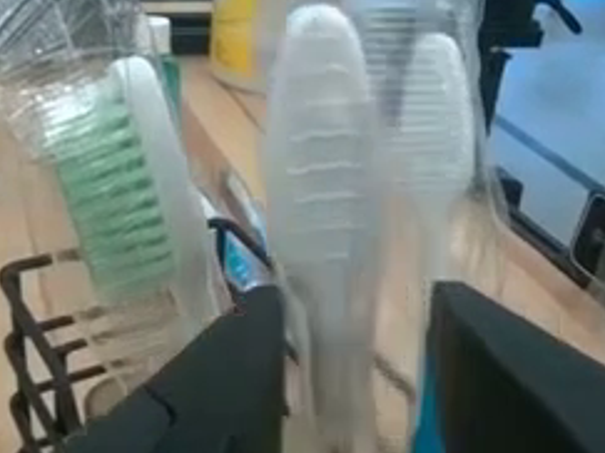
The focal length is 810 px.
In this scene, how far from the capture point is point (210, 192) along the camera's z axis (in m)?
0.49

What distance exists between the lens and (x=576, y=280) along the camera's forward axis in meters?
0.44

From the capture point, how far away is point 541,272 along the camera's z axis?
0.45 m

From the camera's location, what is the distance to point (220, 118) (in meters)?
0.60

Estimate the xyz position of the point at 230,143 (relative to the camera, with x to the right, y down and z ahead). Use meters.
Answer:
(-0.051, -0.059, 0.559)

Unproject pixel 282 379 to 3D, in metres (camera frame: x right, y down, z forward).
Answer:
(-0.002, 0.017, 0.091)

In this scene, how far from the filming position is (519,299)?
0.42 meters

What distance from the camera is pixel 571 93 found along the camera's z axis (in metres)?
3.21

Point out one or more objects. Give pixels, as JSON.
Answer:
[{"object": "wrapped white toothbrush", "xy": [349, 143]}]

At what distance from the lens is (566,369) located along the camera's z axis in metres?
0.08

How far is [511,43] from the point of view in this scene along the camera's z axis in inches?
33.56
